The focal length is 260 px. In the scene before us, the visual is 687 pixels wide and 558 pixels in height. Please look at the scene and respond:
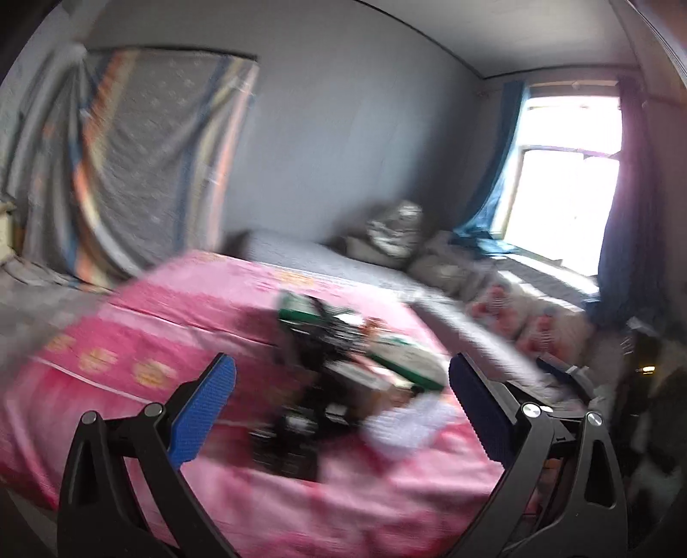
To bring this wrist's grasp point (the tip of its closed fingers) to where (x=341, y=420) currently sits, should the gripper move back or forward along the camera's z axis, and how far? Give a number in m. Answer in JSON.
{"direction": "forward", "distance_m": 0.120}

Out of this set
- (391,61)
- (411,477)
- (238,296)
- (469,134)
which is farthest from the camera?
(469,134)

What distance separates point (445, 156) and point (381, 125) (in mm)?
797

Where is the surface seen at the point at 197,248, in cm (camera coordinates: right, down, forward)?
(-90.4, -19.0, 144.4)

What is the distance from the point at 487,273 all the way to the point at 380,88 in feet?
6.124

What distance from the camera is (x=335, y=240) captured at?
233.0 centimetres

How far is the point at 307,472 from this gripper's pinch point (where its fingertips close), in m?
0.158

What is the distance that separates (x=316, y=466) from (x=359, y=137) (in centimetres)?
234.6

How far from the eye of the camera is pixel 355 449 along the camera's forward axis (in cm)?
24.7

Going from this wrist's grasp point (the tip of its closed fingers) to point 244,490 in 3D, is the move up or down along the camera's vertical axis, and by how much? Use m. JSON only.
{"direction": "down", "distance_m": 0.144}

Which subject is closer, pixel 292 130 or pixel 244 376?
pixel 244 376

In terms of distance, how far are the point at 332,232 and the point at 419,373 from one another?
2.014m

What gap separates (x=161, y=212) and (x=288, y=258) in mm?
863

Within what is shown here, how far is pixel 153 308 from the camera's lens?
374mm

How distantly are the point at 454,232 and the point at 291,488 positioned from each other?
2.143 m

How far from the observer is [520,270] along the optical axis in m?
1.547

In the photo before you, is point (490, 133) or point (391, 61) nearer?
point (391, 61)

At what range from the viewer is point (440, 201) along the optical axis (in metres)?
2.546

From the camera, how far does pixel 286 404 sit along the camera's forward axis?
290mm

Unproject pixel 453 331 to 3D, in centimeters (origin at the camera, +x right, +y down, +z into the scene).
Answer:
(52.5, 25.1, 117.6)

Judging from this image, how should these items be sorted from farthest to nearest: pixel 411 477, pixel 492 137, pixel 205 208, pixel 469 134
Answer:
pixel 469 134, pixel 492 137, pixel 205 208, pixel 411 477

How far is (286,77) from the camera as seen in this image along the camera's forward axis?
1.667 m

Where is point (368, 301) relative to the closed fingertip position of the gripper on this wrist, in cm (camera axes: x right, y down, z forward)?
(6.9, 2.9, 62.2)

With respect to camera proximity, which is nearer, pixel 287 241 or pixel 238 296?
pixel 238 296

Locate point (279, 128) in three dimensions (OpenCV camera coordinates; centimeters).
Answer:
(-51.4, -120.8, 182.4)

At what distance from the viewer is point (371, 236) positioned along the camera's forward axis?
217.9cm

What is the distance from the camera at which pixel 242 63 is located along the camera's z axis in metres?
1.132
